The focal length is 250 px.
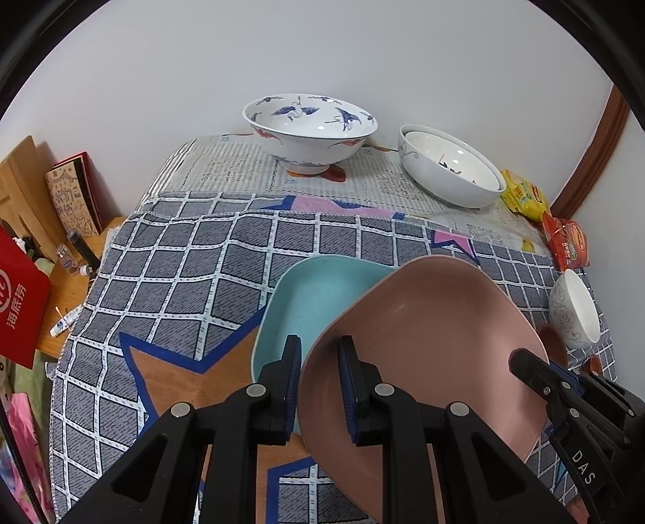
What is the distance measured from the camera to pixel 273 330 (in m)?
0.173

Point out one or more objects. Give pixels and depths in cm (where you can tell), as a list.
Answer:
- nested white bowls (452, 169)
- crane bowl (311, 128): 34.8 cm
- turquoise plate (319, 298): 20.4 cm
- pink square plate (427, 339): 13.8 cm

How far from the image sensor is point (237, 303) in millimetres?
188

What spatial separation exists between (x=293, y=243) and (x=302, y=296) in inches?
2.32

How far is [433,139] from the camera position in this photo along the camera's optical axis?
14.51 inches

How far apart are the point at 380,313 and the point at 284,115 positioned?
1.150ft

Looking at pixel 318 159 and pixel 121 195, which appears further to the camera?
pixel 121 195

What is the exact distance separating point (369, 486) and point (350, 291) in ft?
0.500

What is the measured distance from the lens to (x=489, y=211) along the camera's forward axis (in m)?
0.356

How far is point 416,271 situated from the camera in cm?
13.7

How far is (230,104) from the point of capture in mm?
327

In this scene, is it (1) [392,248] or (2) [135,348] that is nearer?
(2) [135,348]

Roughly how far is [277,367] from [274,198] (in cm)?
21.7

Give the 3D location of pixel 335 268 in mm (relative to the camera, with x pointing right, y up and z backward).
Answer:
(14, 10, -209)

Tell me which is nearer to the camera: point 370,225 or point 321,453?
point 321,453

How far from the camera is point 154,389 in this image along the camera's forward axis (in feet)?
0.444

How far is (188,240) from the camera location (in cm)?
22.3

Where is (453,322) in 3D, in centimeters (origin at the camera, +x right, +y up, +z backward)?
(8.6, -2.7, -14.1)
